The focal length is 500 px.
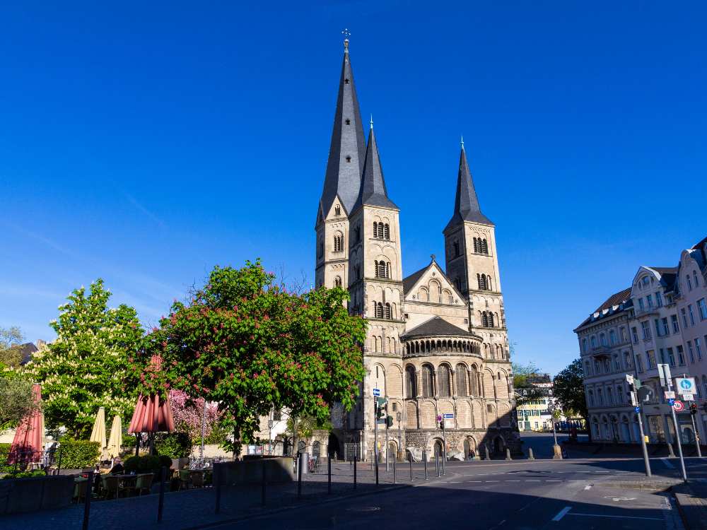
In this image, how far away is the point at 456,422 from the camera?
50062 mm

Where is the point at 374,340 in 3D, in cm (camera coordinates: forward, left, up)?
(5306, -220, -794)

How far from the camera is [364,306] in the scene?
54.5 metres

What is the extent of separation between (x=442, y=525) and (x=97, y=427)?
2417 cm

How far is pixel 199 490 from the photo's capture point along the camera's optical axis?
20.3 meters

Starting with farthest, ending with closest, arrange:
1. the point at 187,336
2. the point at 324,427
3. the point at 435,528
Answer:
1. the point at 324,427
2. the point at 187,336
3. the point at 435,528

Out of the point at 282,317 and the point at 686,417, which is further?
the point at 686,417

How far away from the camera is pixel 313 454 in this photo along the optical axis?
48438mm

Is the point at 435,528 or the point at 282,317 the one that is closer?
the point at 435,528

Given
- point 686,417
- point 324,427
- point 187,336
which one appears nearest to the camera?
point 187,336

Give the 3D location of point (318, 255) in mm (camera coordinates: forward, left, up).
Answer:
(64938, 4517, 1232)

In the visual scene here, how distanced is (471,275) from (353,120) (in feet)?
86.6

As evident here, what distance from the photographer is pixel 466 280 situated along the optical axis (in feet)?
200

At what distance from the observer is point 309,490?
1956 cm

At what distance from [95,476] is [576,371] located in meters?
64.9

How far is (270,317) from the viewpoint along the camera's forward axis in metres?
22.3

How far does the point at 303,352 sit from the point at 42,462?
63.1ft

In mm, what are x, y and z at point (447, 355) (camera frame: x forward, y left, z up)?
(51281, -9549, -9261)

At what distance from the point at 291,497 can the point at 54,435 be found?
3063 cm

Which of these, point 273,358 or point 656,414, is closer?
point 273,358

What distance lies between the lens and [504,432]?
52594 mm

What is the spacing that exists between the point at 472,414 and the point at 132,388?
37.2 meters

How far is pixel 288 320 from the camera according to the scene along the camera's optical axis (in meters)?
21.8
